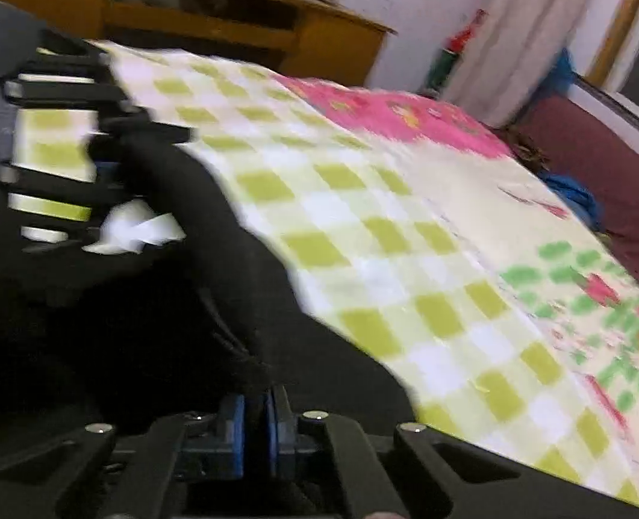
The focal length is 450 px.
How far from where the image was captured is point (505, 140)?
6.250 feet

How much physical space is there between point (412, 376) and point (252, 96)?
0.593 m

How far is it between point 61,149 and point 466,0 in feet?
8.125

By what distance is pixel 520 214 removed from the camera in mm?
862

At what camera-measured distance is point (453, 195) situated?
2.482 ft

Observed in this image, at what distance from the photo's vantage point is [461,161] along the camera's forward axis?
961 mm

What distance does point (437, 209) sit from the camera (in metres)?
0.671

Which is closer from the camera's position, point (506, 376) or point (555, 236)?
point (506, 376)

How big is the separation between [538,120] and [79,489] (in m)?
2.430

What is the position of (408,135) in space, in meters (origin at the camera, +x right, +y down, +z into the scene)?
(0.200, -0.274, 0.957)

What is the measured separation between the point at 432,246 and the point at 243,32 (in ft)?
3.400

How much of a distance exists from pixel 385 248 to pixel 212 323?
38.2cm

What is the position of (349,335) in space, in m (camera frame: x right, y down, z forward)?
(0.026, 0.065, 0.388)

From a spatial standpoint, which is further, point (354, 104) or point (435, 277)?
point (354, 104)

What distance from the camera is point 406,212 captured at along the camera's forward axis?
0.604 meters

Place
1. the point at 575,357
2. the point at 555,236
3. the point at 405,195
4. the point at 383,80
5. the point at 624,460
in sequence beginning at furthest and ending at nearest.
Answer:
the point at 383,80
the point at 555,236
the point at 405,195
the point at 575,357
the point at 624,460

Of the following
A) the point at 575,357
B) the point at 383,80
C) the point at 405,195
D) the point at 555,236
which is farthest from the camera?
the point at 383,80

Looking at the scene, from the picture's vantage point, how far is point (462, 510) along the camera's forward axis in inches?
2.42

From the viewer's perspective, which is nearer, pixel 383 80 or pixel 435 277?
pixel 435 277

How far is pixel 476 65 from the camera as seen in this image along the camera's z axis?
7.130 feet

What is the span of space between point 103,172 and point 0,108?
0.205 ft

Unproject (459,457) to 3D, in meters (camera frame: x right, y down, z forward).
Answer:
(0.029, 0.038, 0.080)

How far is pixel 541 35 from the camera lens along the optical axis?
76.84 inches
